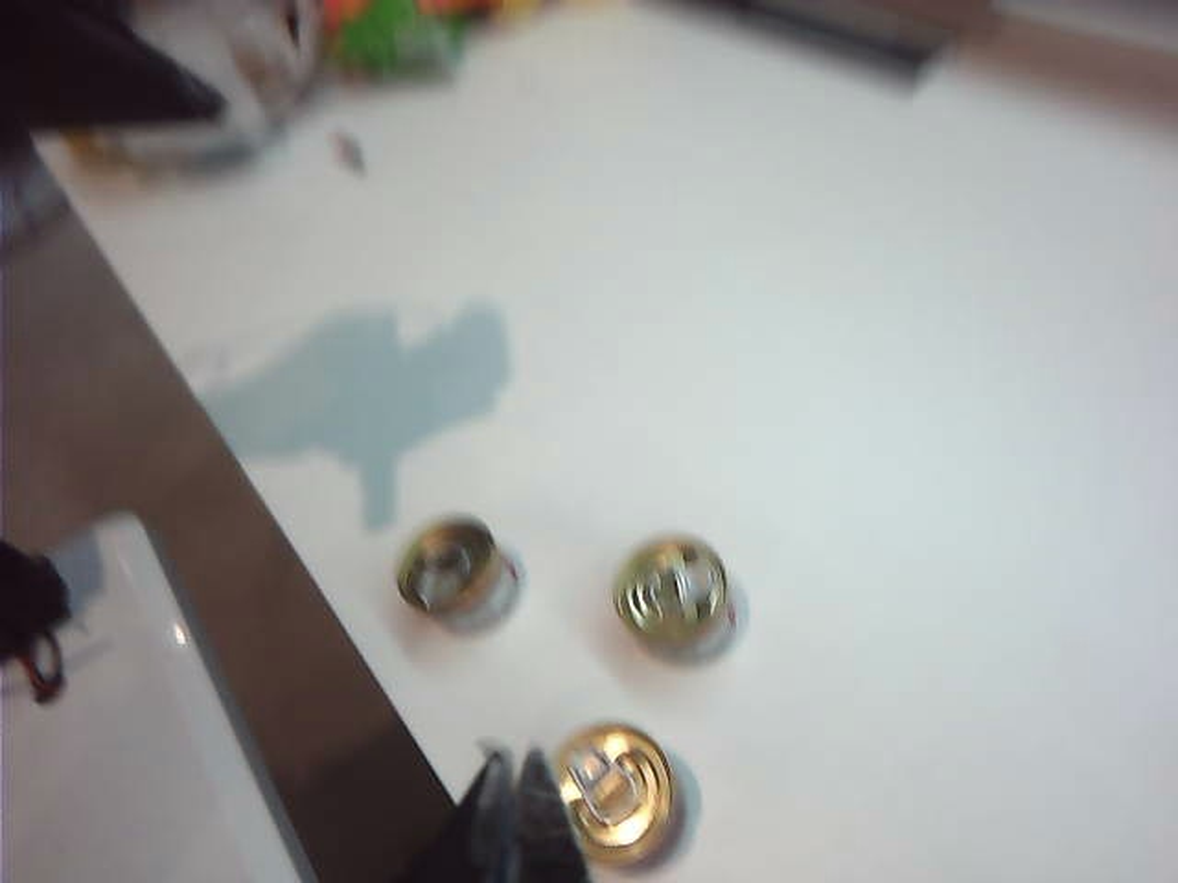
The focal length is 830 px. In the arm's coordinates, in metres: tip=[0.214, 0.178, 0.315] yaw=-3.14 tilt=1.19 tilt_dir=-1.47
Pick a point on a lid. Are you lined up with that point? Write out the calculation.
Lid: at (617, 793)
Spot straight below the gripper: below the picture
Error right in the picture ≈ -0.044 m
Error up in the picture ≈ 0.055 m
Picture right, in the arm's axes = (cos(yaw), sin(yaw)) = (cos(-3.14), sin(-3.14)) = (-1.000, -0.002)
Picture up, in the arm's axes = (-sin(yaw), cos(yaw)) = (0.002, -1.000)
Move = error right × picture right + error up × picture up = -0.044 × (-1.000, -0.002) + 0.055 × (0.002, -1.000) = (0.044, -0.055) m
Target = tip + move = (0.214, 0.178) + (0.044, -0.055) = (0.258, 0.123) m
Length of the move = √(0.044² + (-0.055)²) = 0.070 m
Lined up (within 0.02 m)? 0.070 ≥ 0.02, so no
